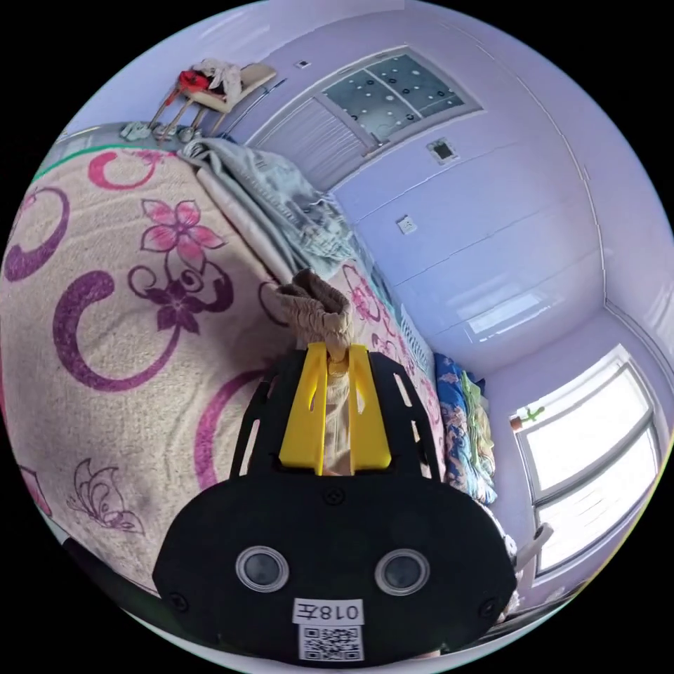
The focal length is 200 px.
**Question:** Estimate the distance from the camera to the surface at (438, 319). In m, please. Reply in plain English.
**Answer:** 1.626 m from the camera.

**Question:** Which object has the greater depth, the surface at (282, 430) or the surface at (238, 419)? Reply in plain English.
**Answer:** The surface at (238, 419) is farther.

**Question:** Could you estimate how far the surface at (232, 304) is from the camera (m)? Reply in plain English.
**Answer:** It's about 0.260 m away.

**Question:** Measured from the camera, is the surface at (484, 339) farther than the surface at (250, 354)?
**Answer:** yes

**Question:** How far are the surface at (238, 419) and the surface at (458, 427) from each other (m)? Reply in plain English.
**Answer:** About 1.264 m, straight-line.

**Question:** What's the z-distance of the surface at (458, 427) from the camera (m)? Reply in plain English.
**Answer:** Around 1.028 m.

**Question:** Quick check: how far is the surface at (250, 354) from the surface at (438, 319) (m)? Reply in plain English.
**Answer:** I'd say 1.715 m.

